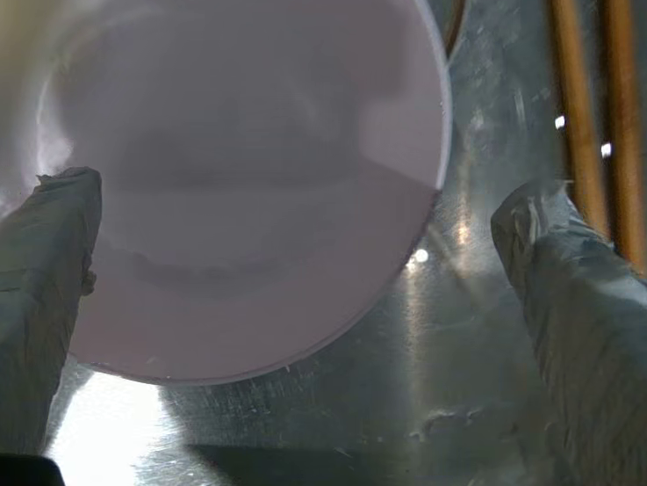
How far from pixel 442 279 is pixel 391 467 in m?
0.071

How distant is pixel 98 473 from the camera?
0.186 m

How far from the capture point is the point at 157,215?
0.168 metres

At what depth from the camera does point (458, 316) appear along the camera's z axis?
203 mm

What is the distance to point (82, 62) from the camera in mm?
157

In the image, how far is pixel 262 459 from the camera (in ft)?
0.647

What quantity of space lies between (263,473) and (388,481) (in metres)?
0.046

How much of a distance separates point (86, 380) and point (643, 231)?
199 millimetres

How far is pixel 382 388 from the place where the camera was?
0.664 ft

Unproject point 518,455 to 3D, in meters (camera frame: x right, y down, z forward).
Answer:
(0.071, 0.079, 0.222)

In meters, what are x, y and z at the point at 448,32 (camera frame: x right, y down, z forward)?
(0.038, -0.065, 0.181)

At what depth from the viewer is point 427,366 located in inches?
8.04

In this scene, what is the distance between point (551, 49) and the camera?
0.624ft

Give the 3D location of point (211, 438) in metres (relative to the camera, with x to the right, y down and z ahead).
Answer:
(-0.039, 0.067, 0.192)

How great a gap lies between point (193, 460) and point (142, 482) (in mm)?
19

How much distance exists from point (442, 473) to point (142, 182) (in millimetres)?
150

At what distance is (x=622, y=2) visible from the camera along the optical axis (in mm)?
190

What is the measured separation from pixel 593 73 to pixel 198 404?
0.170 metres
